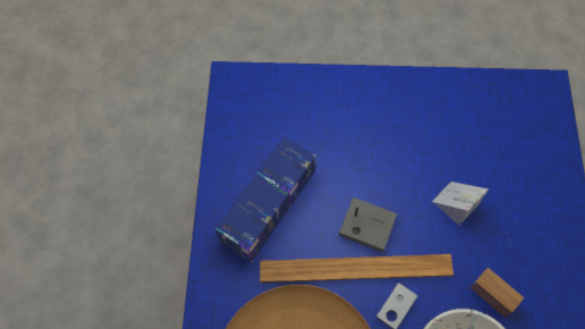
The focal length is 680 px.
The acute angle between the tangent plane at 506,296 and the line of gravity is 89 degrees.
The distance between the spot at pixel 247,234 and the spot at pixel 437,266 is 29 cm.
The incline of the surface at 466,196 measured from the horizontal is 51 degrees.
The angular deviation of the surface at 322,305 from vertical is 65 degrees.
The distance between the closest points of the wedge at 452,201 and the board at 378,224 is 6 cm.
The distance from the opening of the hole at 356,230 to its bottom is 1 cm.
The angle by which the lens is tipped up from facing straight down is 23 degrees.
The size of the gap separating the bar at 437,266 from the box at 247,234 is 1 cm.
